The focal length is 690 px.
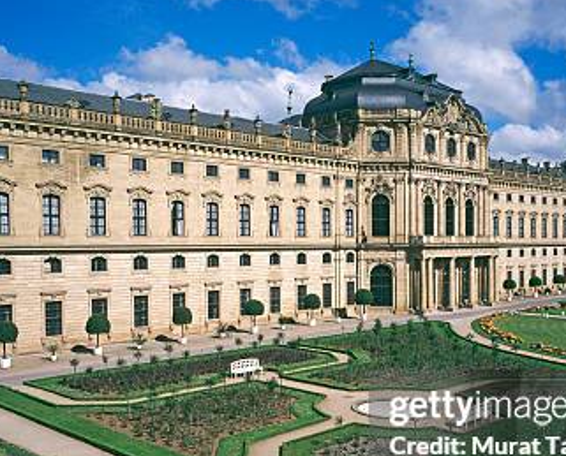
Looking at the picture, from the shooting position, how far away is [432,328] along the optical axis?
4895 cm

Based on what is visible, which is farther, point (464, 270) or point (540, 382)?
point (464, 270)

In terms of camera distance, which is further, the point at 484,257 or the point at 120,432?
the point at 484,257

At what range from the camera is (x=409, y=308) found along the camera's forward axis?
60.7 m

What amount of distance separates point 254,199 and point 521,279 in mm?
39276

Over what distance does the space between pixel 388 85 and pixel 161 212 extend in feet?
82.9

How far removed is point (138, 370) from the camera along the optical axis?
33982mm

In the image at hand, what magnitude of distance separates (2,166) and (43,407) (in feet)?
55.9

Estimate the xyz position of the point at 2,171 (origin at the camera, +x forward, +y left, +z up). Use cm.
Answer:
(3923, 1599, 318)

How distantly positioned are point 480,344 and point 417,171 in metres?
22.1

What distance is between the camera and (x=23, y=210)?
4005 cm

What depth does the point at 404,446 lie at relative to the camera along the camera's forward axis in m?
22.6

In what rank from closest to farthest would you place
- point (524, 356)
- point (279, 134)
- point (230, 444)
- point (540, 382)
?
1. point (540, 382)
2. point (230, 444)
3. point (524, 356)
4. point (279, 134)

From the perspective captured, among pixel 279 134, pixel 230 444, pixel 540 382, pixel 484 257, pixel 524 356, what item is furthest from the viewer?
pixel 484 257

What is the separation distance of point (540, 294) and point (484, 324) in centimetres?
3296

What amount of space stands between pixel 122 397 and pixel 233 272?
22.3m

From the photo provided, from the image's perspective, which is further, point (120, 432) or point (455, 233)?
point (455, 233)

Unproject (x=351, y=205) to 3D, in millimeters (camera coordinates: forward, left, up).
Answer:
(59843, -5941, 1923)

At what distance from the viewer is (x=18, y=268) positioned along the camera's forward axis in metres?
39.5

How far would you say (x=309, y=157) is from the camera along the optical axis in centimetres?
5623

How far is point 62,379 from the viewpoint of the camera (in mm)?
32291

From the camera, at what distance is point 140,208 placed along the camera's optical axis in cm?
4565

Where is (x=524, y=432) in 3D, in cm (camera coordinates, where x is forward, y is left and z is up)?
(1234, -440, -373)
